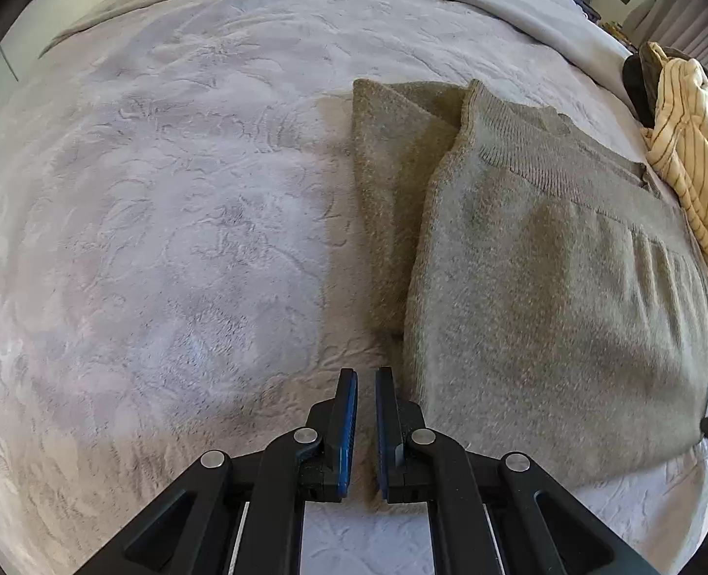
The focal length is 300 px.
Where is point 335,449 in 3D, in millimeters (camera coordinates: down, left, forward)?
(43, 5, 72)

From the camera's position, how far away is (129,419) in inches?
4.05

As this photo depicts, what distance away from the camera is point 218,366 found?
0.386ft

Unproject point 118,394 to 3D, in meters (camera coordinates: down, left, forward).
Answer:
(0.049, 0.114, 0.105)

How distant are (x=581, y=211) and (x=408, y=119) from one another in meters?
0.129

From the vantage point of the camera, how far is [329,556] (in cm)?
9.7

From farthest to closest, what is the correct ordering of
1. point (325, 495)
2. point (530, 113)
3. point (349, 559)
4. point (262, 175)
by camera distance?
1. point (530, 113)
2. point (262, 175)
3. point (349, 559)
4. point (325, 495)

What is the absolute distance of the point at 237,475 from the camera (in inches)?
2.58

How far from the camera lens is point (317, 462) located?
7.0 cm

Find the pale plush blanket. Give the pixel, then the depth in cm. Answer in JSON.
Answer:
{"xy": [170, 239], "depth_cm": 13.1}

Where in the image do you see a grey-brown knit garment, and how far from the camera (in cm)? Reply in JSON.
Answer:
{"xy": [552, 278], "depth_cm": 13.5}

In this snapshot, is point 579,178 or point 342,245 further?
point 579,178

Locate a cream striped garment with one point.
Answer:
(703, 181)

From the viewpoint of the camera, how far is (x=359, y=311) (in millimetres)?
133

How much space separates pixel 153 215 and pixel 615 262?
28.3 centimetres

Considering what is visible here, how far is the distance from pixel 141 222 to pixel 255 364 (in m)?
0.100

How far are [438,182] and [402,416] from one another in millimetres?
112

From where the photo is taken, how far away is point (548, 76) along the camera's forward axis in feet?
0.789

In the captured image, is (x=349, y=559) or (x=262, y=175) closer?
(x=349, y=559)

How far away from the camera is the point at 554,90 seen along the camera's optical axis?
0.756 ft
